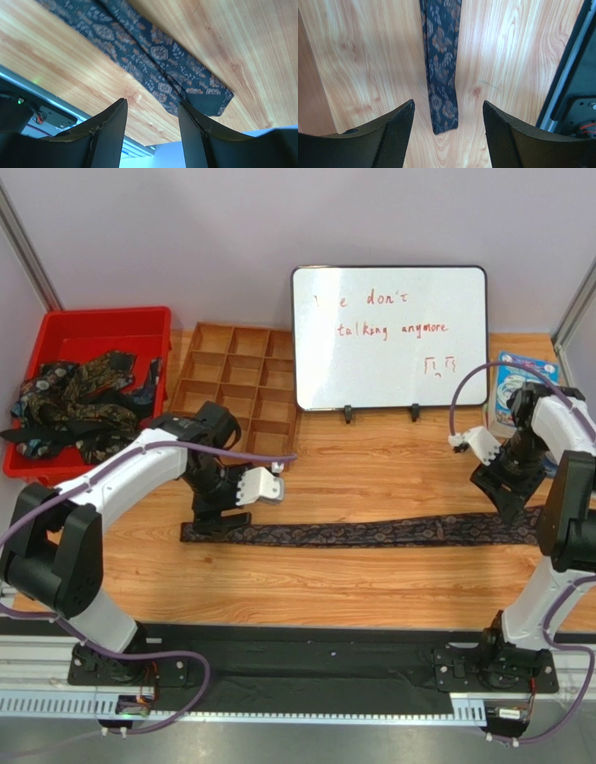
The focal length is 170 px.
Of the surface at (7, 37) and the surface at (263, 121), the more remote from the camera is the surface at (263, 121).
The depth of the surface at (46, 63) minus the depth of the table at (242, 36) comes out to 0.077 m.
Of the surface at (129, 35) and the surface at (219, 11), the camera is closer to the surface at (219, 11).
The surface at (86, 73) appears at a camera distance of 0.219 m.
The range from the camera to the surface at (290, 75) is 0.164 m.
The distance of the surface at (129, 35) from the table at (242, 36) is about 0.099 m.
